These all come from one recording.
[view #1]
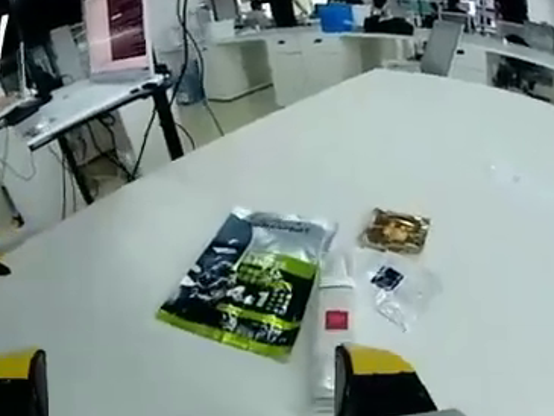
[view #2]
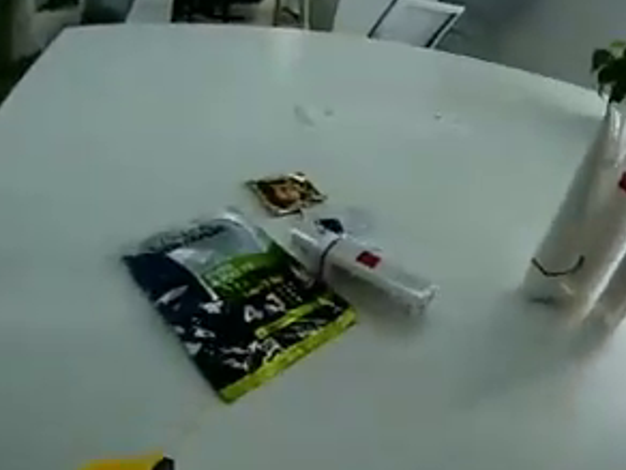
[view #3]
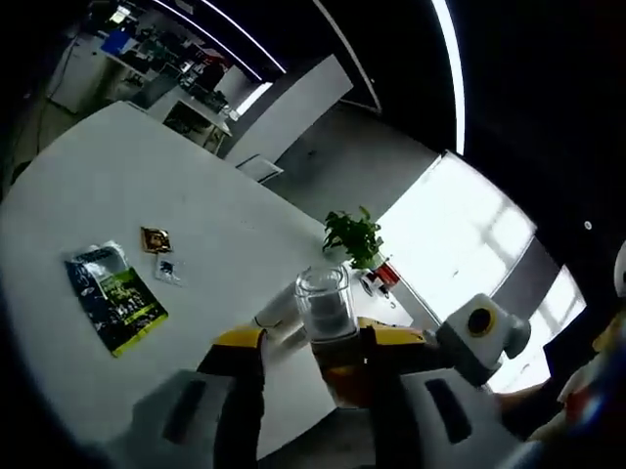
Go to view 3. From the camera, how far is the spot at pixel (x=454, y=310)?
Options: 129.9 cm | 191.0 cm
191.0 cm

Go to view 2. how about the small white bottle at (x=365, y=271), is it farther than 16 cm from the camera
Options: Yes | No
Yes

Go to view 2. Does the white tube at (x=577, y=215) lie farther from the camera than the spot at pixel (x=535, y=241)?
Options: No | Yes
No

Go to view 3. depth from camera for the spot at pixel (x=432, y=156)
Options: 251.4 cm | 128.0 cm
251.4 cm

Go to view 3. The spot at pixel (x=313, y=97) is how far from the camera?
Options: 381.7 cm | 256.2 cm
256.2 cm

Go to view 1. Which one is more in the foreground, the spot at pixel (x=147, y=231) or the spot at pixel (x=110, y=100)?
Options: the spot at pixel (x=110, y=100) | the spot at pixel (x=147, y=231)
the spot at pixel (x=147, y=231)

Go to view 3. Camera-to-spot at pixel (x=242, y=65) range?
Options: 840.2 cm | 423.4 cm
423.4 cm

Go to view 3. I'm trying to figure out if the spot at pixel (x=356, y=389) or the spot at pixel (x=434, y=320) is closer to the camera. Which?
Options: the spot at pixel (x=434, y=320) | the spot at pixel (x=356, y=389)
the spot at pixel (x=356, y=389)

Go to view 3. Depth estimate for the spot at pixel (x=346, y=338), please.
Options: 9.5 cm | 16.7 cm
9.5 cm

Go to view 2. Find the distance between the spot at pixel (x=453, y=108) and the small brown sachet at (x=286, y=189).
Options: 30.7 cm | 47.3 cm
47.3 cm

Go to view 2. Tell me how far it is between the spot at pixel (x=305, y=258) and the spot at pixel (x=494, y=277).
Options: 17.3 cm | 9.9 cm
17.3 cm

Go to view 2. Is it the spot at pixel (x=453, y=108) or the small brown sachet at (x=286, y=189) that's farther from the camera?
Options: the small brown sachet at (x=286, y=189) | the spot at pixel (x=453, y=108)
the spot at pixel (x=453, y=108)

